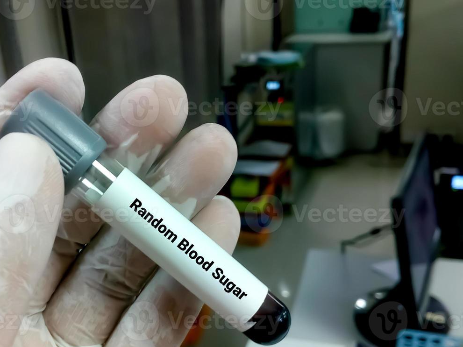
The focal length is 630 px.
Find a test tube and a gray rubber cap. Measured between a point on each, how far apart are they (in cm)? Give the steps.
Test tube: pixel (150, 220), depth ≈ 14.9 cm
Gray rubber cap: pixel (57, 133), depth ≈ 14.7 cm
Difference across the image ≈ 3.0 cm
Depth difference = 14.9 - 14.7 = 0.2 cm
Total distance = √(difference across the image² + depth difference²) = √(3.0² + 0.2²) = 3.0 cm
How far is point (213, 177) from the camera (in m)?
0.17
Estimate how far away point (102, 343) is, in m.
0.18
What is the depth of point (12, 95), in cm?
16.5
